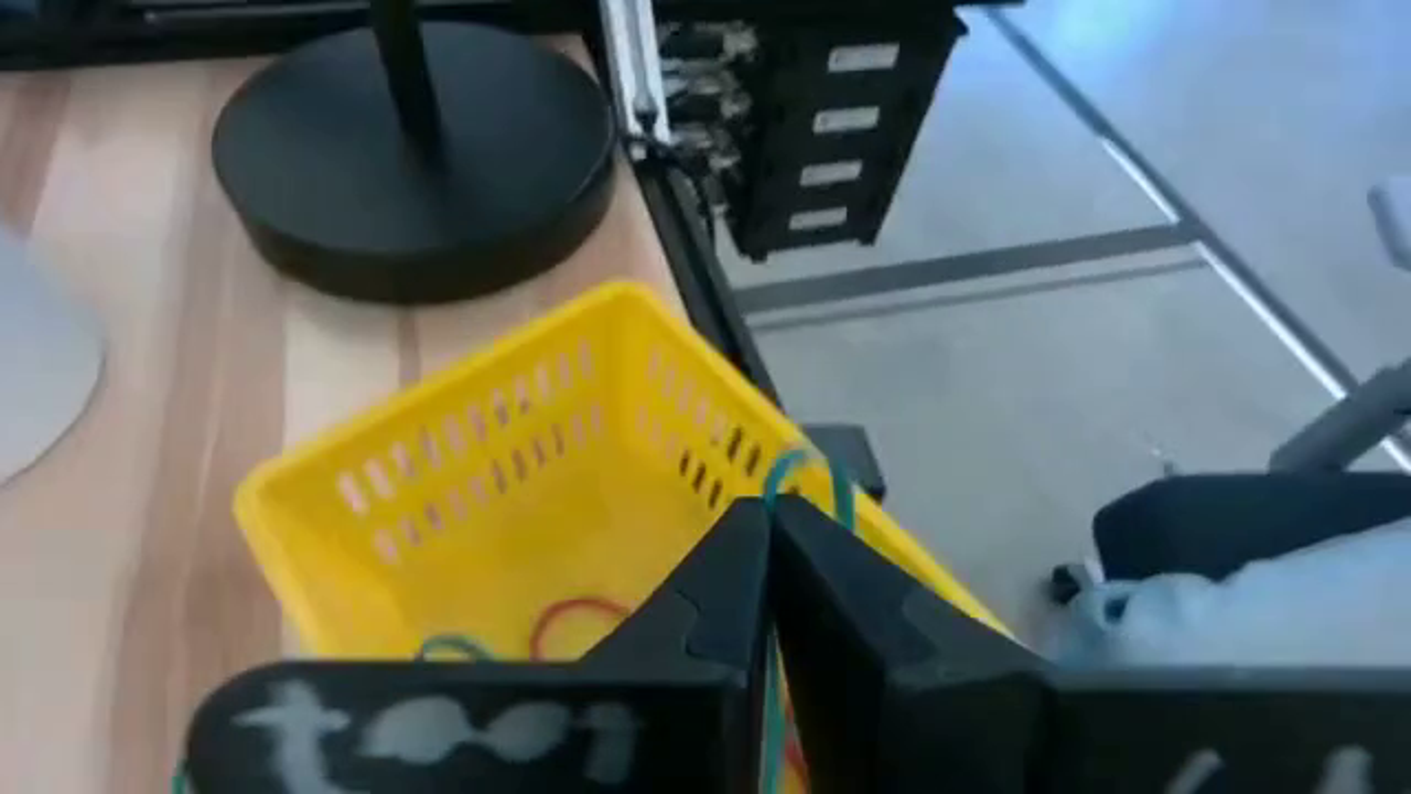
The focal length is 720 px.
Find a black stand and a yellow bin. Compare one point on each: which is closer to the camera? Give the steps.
Black stand: pixel (413, 142), depth ≈ 27.9 cm
Yellow bin: pixel (512, 497), depth ≈ 21.3 cm
Comparison: 21.3 < 27.9
Answer: yellow bin
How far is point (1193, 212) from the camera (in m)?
1.67
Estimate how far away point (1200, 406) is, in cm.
132.4
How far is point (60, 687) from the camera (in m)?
0.18
